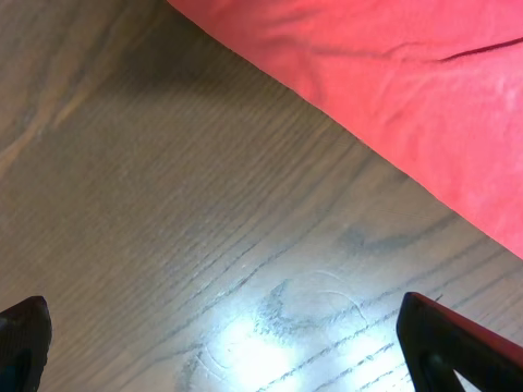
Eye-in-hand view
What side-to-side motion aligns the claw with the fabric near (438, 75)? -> right 13.0 centimetres
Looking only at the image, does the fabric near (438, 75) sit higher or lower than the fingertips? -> higher
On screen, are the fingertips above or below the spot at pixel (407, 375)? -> above
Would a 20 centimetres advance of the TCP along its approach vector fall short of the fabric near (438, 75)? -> no
